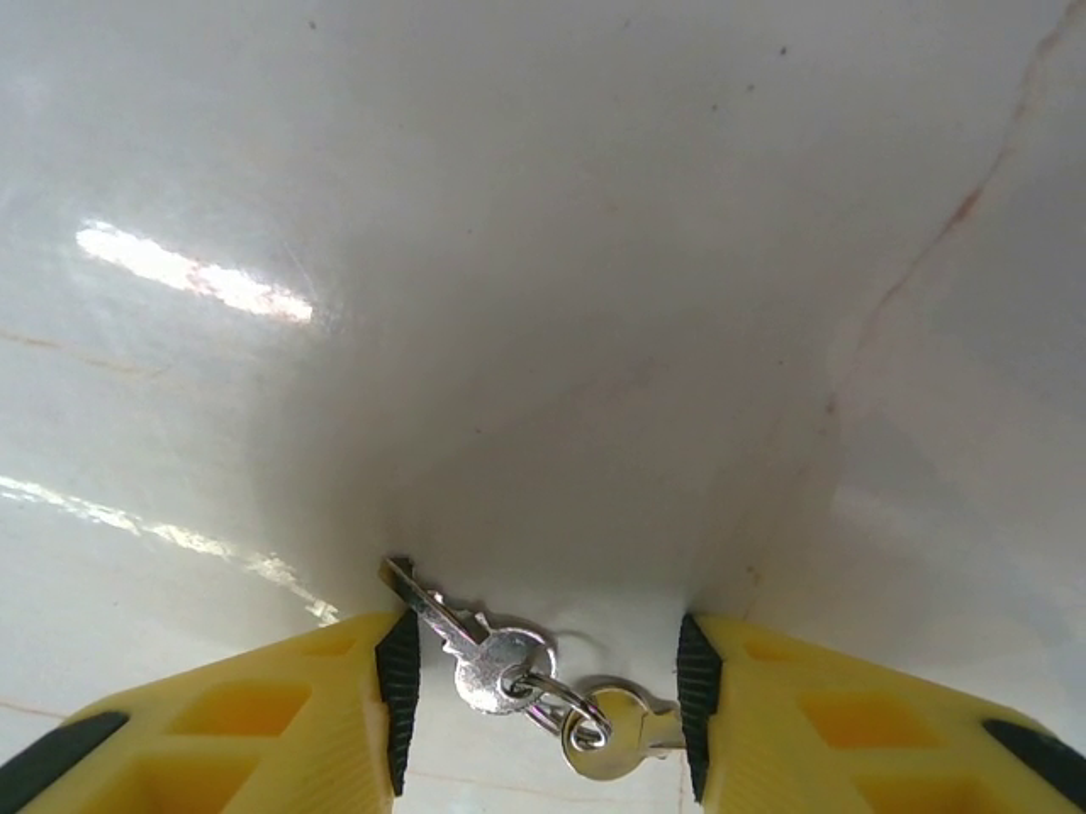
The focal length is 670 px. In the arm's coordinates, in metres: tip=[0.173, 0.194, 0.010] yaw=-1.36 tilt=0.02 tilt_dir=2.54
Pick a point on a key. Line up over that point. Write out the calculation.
Key: at (455, 631)
Where the gripper would land: (549, 640)
Offset right in the image ≈ -0.014 m
Offset up in the image ≈ 0.002 m
Image right, in the arm's axes = (cos(yaw), sin(yaw)) = (cos(-1.36), sin(-1.36)) = (0.209, -0.978)
Image up, in the arm's axes = (-sin(yaw), cos(yaw)) = (0.978, 0.209)
Move = offset right · image right + offset up · image up = -0.014 · (0.209, -0.978) + 0.002 · (0.978, 0.209) = (-0.001, 0.014) m
Target = tip + move = (0.173, 0.194) + (-0.001, 0.014) = (0.172, 0.208) m
Length of the move = √((-0.001)² + 0.014²) = 0.014 m
Lined up before the move (within 0.02 m)? 0.014 < 0.02, so yes
